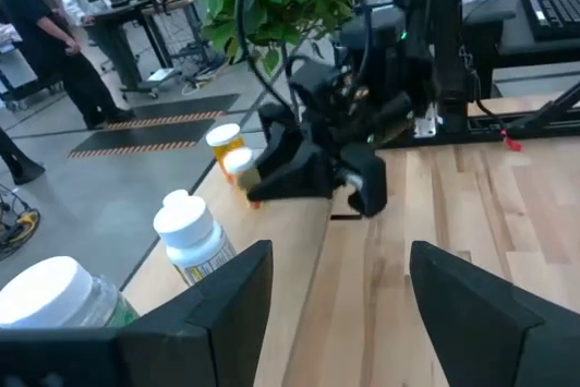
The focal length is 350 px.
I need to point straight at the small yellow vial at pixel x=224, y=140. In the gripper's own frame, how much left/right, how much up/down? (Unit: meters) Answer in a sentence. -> Aligning the claw with the small yellow vial at pixel x=224, y=140 in the gripper frame takes 0.120m left and 0.032m down.
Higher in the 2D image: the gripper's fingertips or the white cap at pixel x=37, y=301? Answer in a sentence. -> In the 2D image, the gripper's fingertips appear higher than the white cap at pixel x=37, y=301.
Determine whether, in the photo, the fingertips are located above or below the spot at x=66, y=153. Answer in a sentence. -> The fingertips appear below the spot at x=66, y=153 in the photo.
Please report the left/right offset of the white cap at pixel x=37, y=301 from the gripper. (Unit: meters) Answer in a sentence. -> To be in line with the white cap at pixel x=37, y=301, the fingertips should slide 0.167m left.
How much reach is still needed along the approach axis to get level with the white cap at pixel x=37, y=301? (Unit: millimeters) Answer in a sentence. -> The along-axis distance from the fingertips to the white cap at pixel x=37, y=301 works out to 70mm.
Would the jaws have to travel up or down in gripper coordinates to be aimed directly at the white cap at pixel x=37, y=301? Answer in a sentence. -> For pointing at the white cap at pixel x=37, y=301, the required vertical shift in the gripper frame is down.
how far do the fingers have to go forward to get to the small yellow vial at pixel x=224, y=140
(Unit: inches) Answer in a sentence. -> Moving straight along its axis, the tool tip reaches the level of the small yellow vial at pixel x=224, y=140 after 13.5in.
